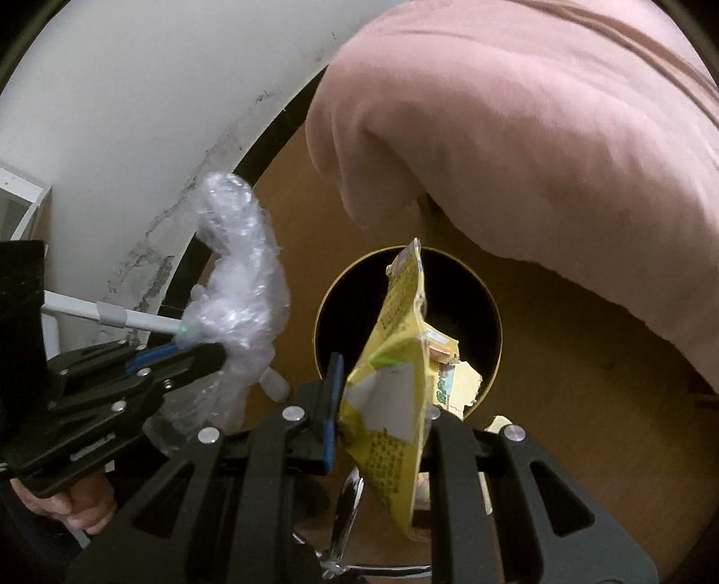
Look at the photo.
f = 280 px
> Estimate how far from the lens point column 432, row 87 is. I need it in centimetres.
Roughly 16.2 cm
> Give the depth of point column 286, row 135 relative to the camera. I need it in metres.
Roughly 0.843 m
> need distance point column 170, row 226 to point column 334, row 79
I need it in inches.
Roughly 29.4 in
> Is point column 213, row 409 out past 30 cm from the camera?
No
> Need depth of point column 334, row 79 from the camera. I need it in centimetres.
Roughly 21.7 cm
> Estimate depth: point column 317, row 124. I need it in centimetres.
Roughly 25.0 cm
